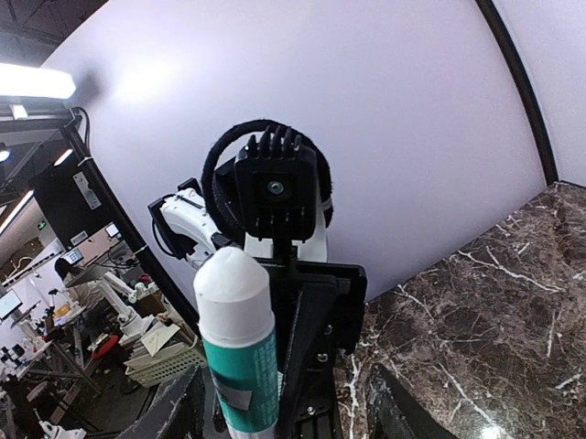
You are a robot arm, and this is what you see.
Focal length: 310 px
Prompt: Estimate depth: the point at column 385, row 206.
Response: Approx. 26.4 inches

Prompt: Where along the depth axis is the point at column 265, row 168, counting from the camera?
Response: Approx. 5.3 inches

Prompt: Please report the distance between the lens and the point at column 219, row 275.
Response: Approx. 3.3 inches

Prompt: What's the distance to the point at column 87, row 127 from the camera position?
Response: Approx. 24.3 inches

